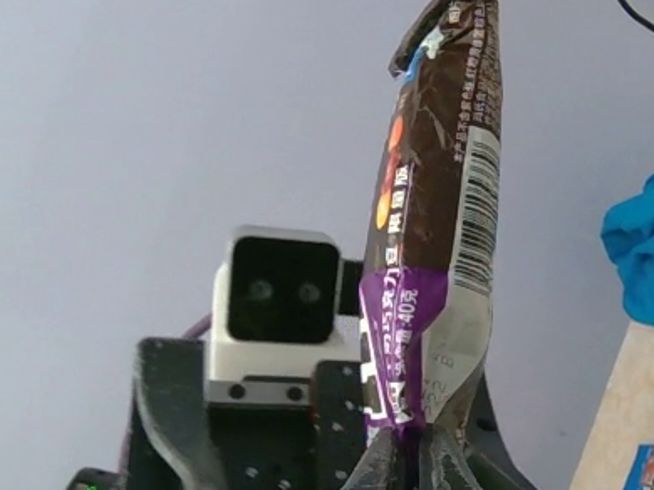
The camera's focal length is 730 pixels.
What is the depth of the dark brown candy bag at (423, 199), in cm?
14.6
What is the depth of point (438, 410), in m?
0.138
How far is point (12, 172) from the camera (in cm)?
63.4
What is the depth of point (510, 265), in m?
0.753
